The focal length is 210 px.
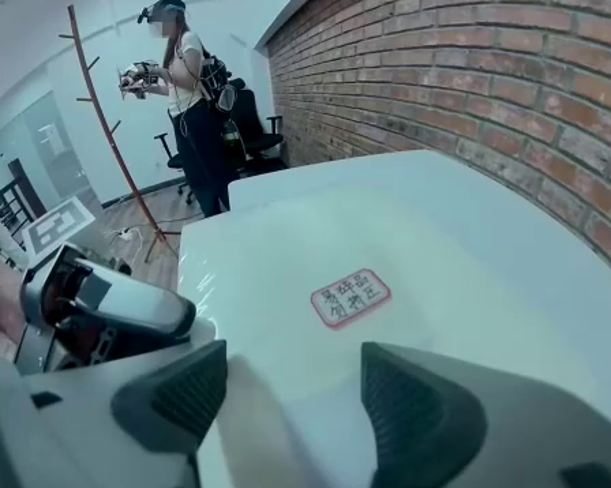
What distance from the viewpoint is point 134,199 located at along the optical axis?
7.219 ft

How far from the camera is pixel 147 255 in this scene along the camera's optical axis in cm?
135.3

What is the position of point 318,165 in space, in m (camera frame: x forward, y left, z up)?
(0.476, -0.033, 0.188)

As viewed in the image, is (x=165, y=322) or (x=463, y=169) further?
(x=463, y=169)

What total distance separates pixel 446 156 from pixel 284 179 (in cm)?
48.6

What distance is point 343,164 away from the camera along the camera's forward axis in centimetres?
47.8

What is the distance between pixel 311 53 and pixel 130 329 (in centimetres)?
155.2

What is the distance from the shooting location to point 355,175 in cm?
42.8

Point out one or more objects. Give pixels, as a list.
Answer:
- label [349, 297]
- folder [392, 251]
- person [188, 71]

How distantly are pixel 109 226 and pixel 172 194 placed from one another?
85.6cm

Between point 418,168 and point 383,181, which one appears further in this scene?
point 418,168

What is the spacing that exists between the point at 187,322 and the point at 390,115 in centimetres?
86.9

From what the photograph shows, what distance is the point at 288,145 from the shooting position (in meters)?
2.103

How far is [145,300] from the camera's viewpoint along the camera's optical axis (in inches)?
3.63

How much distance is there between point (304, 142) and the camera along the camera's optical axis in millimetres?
1617

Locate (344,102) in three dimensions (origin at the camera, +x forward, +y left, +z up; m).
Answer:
(0.915, -0.206, 0.712)

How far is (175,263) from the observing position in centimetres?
128.8

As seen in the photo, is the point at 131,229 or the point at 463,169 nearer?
the point at 463,169
